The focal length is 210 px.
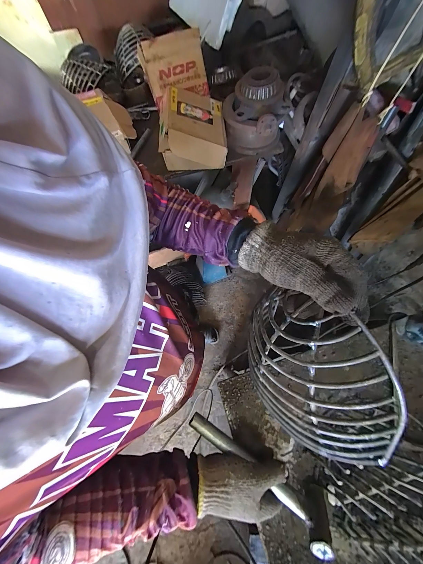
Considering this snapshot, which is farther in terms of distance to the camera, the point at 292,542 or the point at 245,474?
the point at 292,542

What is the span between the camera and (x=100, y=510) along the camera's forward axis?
0.25 metres

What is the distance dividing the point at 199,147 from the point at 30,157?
640 millimetres

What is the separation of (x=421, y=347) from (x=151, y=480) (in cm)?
55.0

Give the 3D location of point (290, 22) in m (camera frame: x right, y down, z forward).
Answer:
(0.351, -1.152, 0.916)

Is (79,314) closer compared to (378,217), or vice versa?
(79,314)

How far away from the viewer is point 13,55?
135 millimetres

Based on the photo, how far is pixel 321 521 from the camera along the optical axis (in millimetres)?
293

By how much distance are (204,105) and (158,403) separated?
911 millimetres

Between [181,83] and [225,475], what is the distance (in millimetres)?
1118

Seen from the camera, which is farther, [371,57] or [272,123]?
[272,123]

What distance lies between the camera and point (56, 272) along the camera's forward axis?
0.15 m

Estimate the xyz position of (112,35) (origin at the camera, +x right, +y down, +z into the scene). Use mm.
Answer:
(-528, -1319, 1103)

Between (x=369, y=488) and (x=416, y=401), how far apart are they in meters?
0.19

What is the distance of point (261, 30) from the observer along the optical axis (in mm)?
976

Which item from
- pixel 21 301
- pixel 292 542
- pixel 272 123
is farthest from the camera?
pixel 272 123

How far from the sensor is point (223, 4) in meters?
0.74

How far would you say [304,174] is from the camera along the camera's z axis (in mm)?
813

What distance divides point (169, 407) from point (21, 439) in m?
0.20

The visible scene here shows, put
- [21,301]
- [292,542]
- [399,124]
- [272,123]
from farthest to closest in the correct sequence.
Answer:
1. [399,124]
2. [272,123]
3. [292,542]
4. [21,301]

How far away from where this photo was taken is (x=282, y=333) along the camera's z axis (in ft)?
0.78

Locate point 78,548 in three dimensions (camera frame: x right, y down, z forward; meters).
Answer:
(-0.152, 0.303, 0.234)

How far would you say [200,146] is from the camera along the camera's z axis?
65.5cm
